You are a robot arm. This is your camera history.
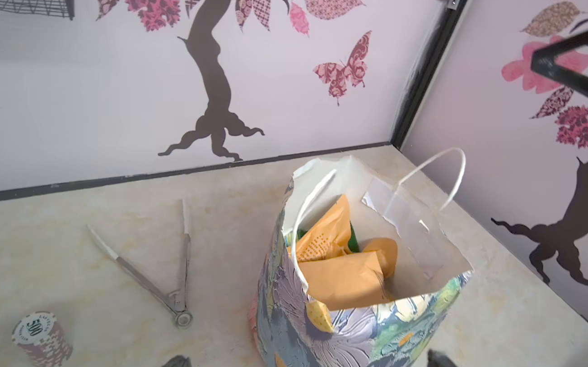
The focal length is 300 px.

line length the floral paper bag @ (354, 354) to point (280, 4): 24.5 inches
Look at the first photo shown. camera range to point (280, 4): 25.1 inches
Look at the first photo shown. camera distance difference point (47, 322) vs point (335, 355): 4.8 inches
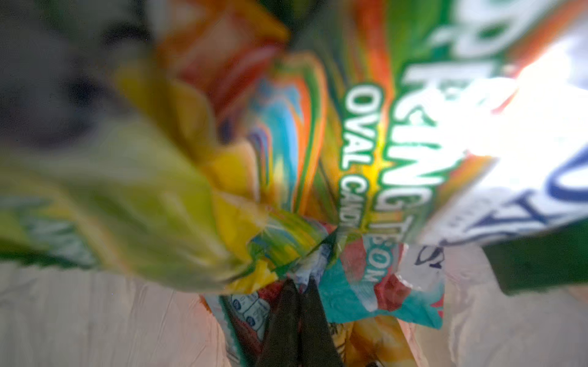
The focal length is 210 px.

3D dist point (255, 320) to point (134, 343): 7.7 inches
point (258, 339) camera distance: 3.3 inches
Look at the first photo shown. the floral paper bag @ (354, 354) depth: 9.0 inches
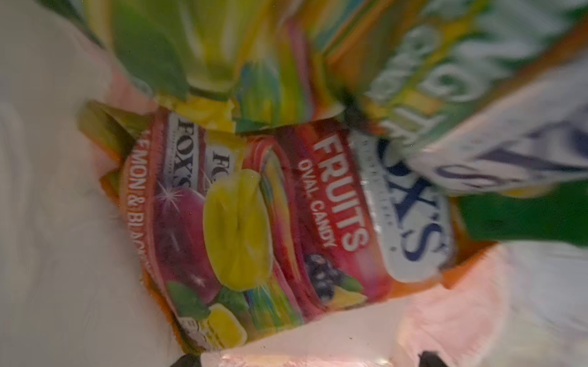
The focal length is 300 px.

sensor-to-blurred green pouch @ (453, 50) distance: 2.1 inches
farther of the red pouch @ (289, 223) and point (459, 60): the red pouch @ (289, 223)
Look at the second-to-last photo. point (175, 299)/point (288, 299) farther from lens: point (175, 299)
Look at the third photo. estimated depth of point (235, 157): 4.2 inches
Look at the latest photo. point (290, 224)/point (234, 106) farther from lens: point (290, 224)
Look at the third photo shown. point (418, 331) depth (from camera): 7.0 inches
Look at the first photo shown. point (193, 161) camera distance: 29.1 inches
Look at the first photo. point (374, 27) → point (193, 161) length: 21.4 inches
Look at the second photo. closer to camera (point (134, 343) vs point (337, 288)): point (337, 288)
